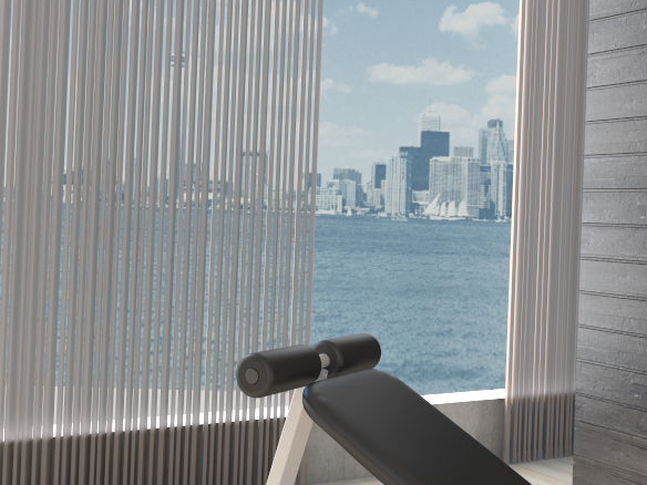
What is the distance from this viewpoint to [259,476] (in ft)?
11.6

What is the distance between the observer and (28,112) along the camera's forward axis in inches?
122

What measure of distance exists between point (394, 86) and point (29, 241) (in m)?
30.1

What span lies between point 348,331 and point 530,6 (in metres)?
29.2

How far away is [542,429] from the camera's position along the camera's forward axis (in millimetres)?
4135

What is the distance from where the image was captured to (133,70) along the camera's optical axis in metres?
3.24

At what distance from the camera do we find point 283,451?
2004 millimetres

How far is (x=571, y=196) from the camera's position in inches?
164

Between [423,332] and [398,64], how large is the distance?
29.6ft

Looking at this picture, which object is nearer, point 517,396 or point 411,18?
point 517,396

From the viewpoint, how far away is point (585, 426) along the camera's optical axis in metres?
3.56

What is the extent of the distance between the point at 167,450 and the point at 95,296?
0.60 m

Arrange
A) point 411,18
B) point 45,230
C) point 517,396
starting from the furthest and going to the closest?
point 411,18 > point 517,396 > point 45,230

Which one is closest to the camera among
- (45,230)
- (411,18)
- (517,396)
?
(45,230)

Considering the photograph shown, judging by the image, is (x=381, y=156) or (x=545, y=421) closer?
(x=545, y=421)

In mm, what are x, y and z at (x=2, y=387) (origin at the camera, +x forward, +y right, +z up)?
(3113, -974, -440)

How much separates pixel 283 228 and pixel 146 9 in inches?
34.6

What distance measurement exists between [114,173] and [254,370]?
1.62 meters

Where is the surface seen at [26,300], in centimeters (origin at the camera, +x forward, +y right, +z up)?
(315, -92, -18)

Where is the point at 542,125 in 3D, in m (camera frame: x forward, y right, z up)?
(4.07, 0.92, 0.49)

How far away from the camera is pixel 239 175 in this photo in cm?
344

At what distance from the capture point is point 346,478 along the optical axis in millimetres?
3784

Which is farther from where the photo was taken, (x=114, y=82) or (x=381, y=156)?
(x=381, y=156)
